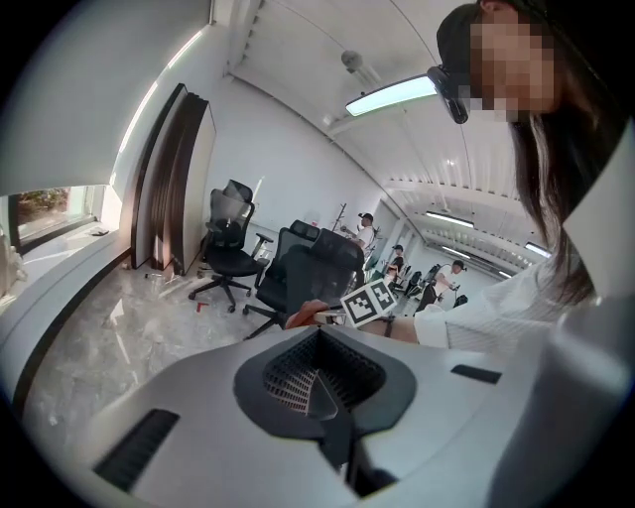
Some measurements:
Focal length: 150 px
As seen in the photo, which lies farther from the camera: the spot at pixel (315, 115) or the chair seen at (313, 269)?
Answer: the spot at pixel (315, 115)
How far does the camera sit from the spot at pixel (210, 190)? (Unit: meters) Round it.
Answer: approx. 1.85 m
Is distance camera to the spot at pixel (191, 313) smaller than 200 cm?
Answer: yes
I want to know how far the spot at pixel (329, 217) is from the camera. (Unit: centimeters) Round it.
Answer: approx. 304 cm
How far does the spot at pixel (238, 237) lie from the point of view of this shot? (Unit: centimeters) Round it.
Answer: approx. 159 cm
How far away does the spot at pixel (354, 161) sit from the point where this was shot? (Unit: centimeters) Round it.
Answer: approx. 290 cm
